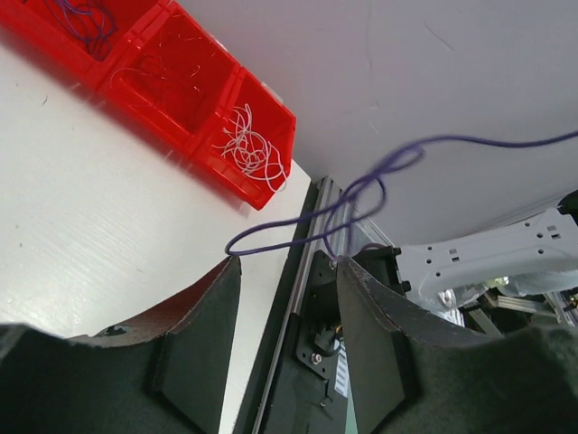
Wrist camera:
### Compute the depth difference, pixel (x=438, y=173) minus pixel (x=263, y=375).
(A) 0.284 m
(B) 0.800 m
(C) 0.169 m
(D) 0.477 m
A

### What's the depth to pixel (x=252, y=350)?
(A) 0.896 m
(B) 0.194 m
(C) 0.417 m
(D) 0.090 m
C

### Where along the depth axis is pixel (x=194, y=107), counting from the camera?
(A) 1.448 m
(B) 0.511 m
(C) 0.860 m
B

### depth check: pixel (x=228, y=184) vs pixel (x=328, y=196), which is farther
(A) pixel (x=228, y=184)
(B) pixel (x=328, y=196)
B

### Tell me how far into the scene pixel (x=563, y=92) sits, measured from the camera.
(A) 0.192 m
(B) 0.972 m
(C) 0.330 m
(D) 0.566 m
D

